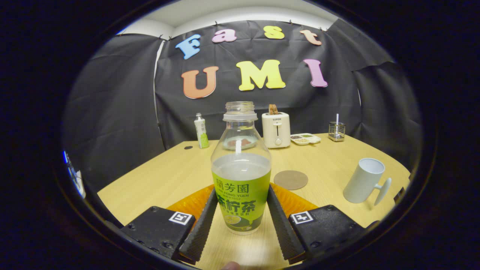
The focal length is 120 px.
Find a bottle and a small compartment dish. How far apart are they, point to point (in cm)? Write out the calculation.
Bottle: at (240, 156), depth ~ 9.9 cm
Small compartment dish: at (302, 139), depth ~ 56.7 cm
Gap in the image plane ~ 30.4 cm
Depth gap = 56.7 - 9.9 = 46.8 cm
Total distance = sqrt(gap in the image plane**2 + depth gap**2) = sqrt(30.4**2 + 46.8**2) = 55.8 cm
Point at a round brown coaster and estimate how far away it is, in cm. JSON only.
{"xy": [290, 179], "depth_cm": 28.3}
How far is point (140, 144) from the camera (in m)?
0.626
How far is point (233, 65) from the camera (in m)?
0.756
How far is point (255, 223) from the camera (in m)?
0.114
